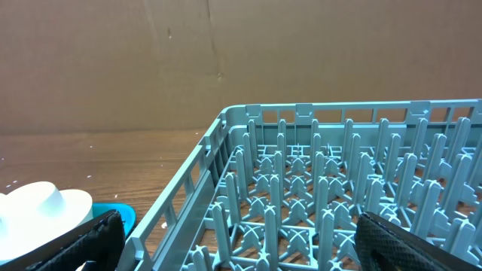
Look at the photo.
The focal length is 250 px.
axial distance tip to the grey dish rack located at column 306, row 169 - 29.6 centimetres
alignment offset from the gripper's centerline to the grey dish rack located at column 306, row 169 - right: 11.8 centimetres; down: 16.5 centimetres
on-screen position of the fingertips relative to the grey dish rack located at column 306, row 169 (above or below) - below
